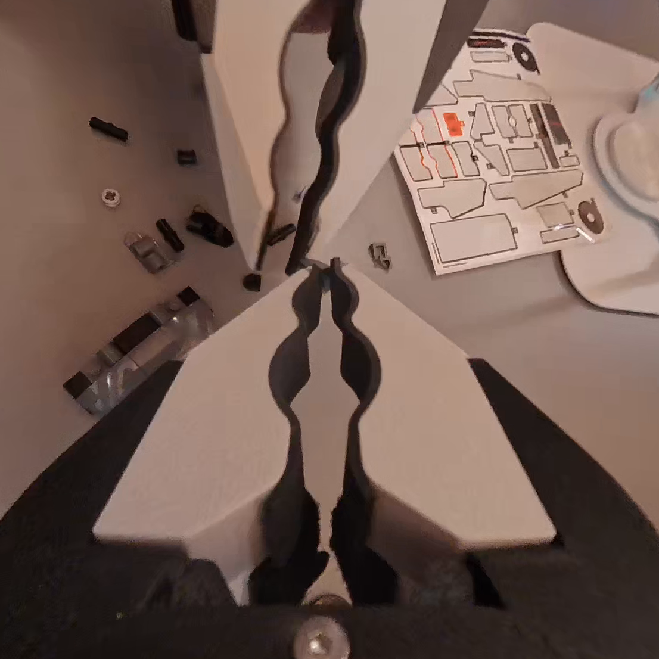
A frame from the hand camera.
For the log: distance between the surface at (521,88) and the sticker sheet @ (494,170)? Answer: About 75 mm
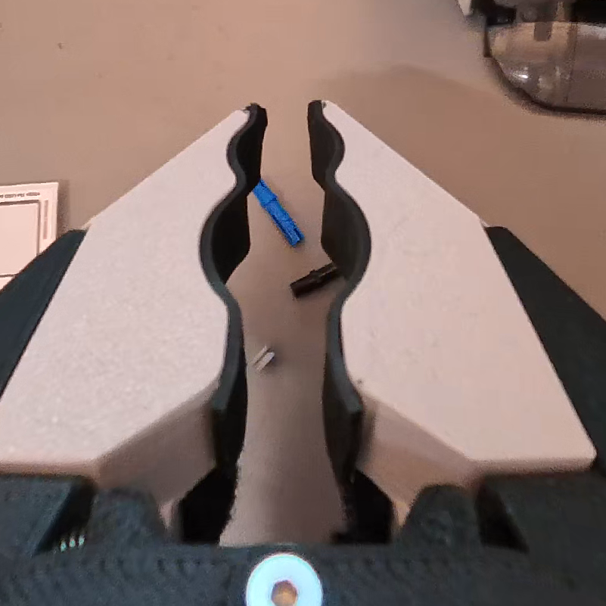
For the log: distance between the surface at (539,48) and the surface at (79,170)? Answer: About 150 mm
